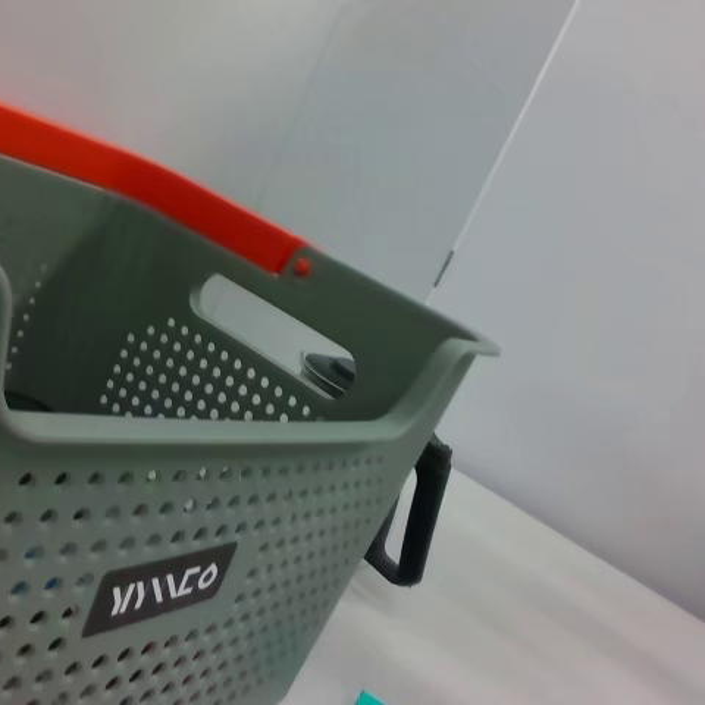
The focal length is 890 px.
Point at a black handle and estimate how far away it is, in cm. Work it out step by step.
Position in the image: (434, 466)
Edges: (386, 578), (450, 464)
Size in pixels = √((450 − 386)² + (578 − 464)²) = 131 px
Physical size ≈ 8.2 cm
Distance = focal length × physical size ÷ size in pixels = 890 × 8.2 ÷ 131 = 55.7 cm
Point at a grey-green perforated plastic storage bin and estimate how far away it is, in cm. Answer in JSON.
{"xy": [102, 550], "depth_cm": 23.5}
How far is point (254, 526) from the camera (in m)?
0.292
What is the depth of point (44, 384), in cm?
51.6
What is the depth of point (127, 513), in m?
0.235
